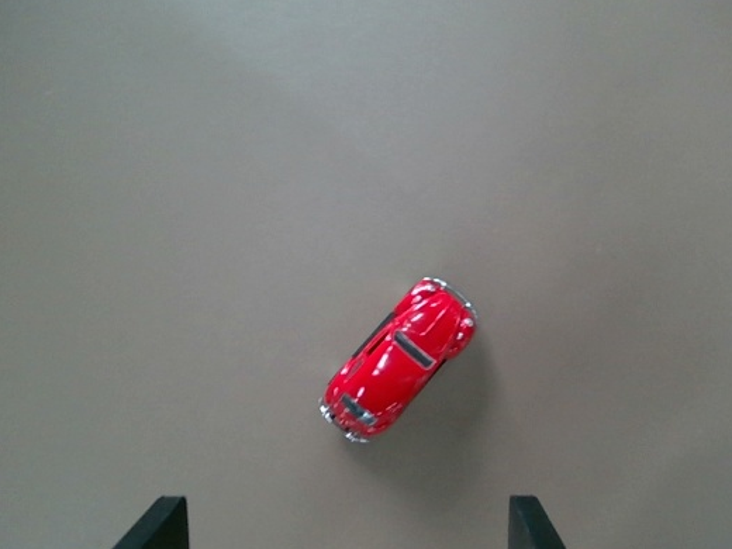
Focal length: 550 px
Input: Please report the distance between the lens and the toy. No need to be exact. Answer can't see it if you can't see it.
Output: ~286 millimetres
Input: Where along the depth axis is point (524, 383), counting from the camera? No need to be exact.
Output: ~340 millimetres
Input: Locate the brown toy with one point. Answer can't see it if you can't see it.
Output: can't see it
